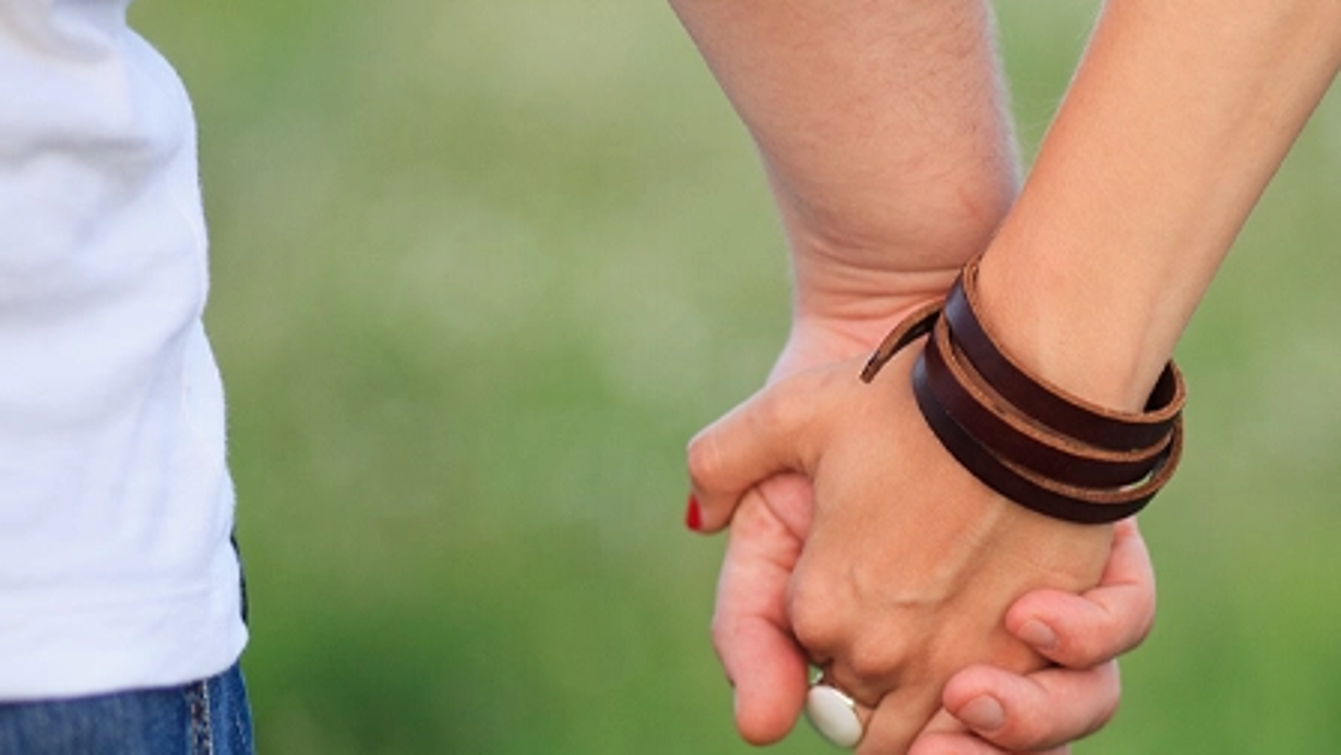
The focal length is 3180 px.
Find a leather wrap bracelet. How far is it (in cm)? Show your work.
Position in the image: (1034, 420)
Endpoints: (884, 340), (1159, 486)
Apparent size = √((1159 - 884)² + (486 - 340)²) = 311 px
True size ≈ 7.8 cm
Distance = focal length · true size / apparent size = 3180 · 7.8 / 311 = 79.8 cm
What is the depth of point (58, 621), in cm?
63.5
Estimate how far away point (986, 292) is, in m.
0.795
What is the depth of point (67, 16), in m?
0.647
